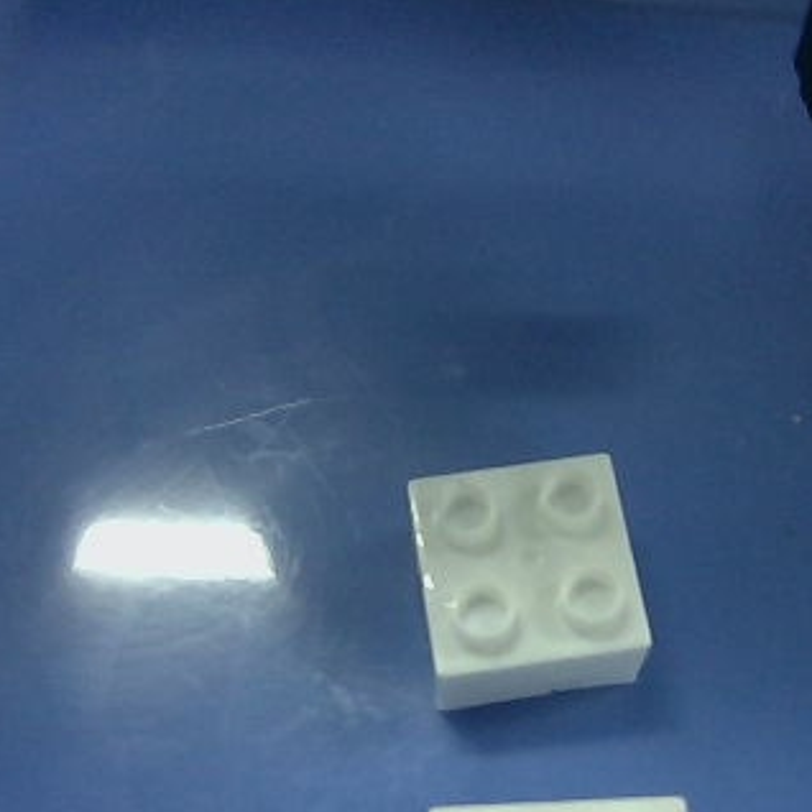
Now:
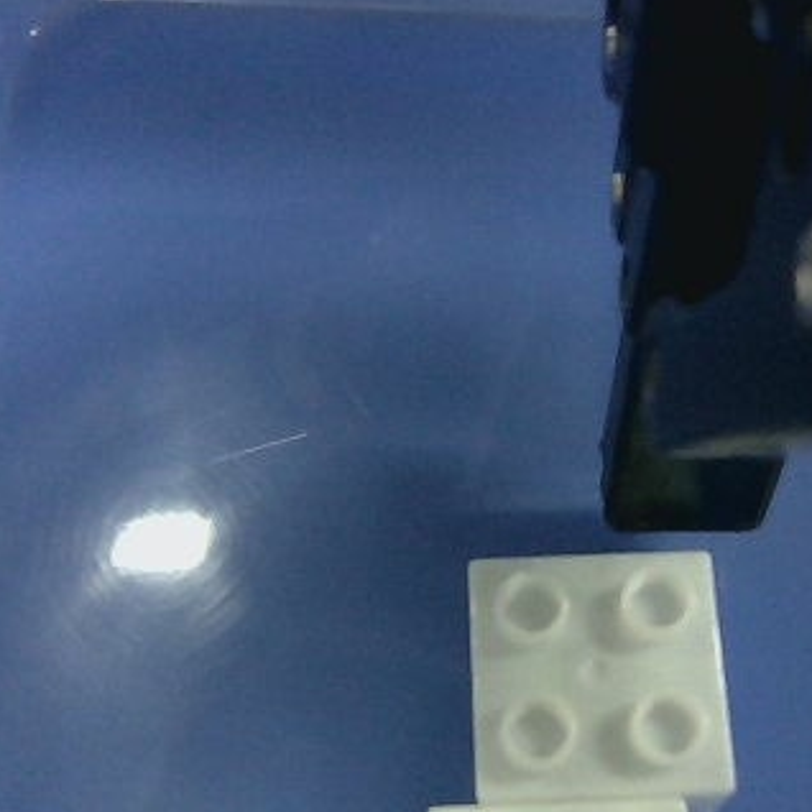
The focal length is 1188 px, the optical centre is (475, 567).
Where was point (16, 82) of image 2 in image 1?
[8, 36]
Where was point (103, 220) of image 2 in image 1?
[88, 160]
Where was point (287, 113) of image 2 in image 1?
[255, 69]
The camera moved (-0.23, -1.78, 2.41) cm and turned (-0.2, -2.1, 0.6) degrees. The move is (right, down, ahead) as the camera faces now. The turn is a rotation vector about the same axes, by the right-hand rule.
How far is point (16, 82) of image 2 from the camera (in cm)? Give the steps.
Same point in image 1: (8, 36)
Lens distortion: small
Corrected for the turn = (8, 36) rotated by (0.2, 2.1, -0.6) degrees = (51, 43)
Parallax in y = 43 - 82 = -39 px
Pixels from centre = 43 - 567 = -524 px
Depth = (focal length · move down - pixels from centre · move ahead) / parallax = (1188 · (-1.78) - (-524) · 2.41) / (-39) = (-2114.64 - (-1262.84)) / (-39) = -851.8 / (-39) = 21.8 cm
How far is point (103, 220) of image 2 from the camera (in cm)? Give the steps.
Same point in image 1: (88, 160)
Lens distortion: small
Corrected for the turn = (88, 160) rotated by (0.2, 2.1, -0.6) degrees = (131, 164)
Parallax in y = 164 - 220 = -56 px
Pixels from centre = 164 - 567 = -403 px
Depth = (focal length · move down - pixels from centre · move ahead) / parallax = (1188 · (-1.78) - (-403) · 2.41) / (-56) = (-2114.64 - (-971.23)) / (-56) = -1143.41 / (-56) = 20.4 cm
